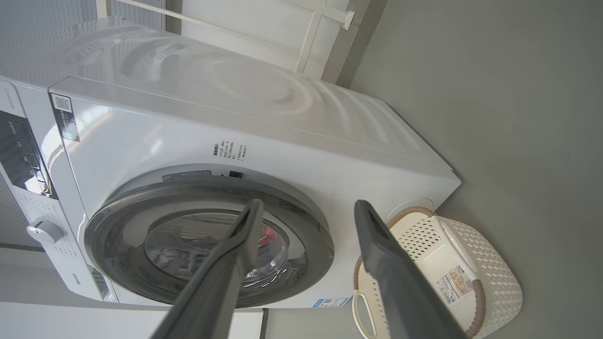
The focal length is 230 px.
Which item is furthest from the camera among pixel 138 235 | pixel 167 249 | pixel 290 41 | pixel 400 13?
pixel 290 41

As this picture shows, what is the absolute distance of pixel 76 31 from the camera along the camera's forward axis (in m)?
0.44

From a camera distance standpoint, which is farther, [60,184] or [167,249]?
[167,249]

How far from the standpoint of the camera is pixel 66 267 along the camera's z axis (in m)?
0.49

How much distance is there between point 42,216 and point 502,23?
0.98m

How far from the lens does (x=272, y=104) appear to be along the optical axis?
1.504 feet

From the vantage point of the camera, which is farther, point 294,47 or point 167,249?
point 294,47

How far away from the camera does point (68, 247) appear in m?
0.45

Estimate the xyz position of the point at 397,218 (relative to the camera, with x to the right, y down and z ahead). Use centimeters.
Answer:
(20.2, 10.1, 47.8)

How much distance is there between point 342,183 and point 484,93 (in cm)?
37.6

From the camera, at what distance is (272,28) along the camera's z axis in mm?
1009

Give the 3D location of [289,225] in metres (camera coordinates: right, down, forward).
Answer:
(-0.020, 0.103, 0.428)

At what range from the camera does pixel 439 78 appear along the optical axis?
0.61 meters

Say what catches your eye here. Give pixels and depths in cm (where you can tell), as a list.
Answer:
- door (305, 235): 45.0 cm
- control panel (18, 155)

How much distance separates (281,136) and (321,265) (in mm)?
324

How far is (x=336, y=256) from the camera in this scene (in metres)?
0.59

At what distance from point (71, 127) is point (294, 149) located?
1.037 feet

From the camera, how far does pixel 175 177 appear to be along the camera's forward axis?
35.6cm
